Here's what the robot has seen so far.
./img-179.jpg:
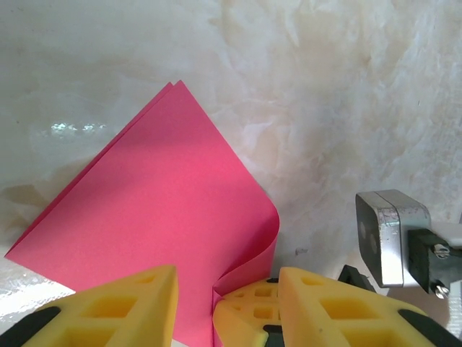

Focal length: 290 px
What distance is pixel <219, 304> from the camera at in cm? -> 15.9 cm.
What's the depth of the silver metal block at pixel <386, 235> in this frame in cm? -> 11.8 cm.
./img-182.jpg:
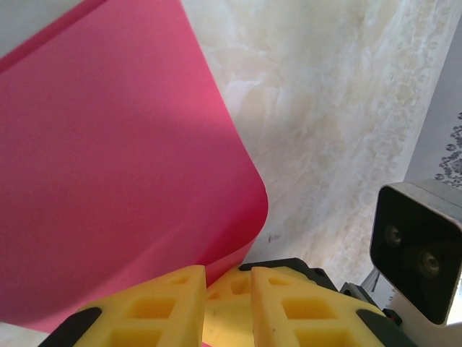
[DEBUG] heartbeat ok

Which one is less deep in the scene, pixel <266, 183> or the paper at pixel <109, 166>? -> The paper at pixel <109, 166>.
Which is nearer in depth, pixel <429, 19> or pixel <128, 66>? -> Pixel <128, 66>.
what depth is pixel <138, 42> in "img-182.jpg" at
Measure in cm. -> 8.2 cm.
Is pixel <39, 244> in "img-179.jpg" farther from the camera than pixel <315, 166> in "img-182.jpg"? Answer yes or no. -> No.
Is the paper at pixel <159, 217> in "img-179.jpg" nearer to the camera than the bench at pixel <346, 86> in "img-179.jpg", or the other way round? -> The paper.
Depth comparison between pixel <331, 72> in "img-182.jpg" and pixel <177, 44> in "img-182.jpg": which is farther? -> Pixel <331, 72> in "img-182.jpg".
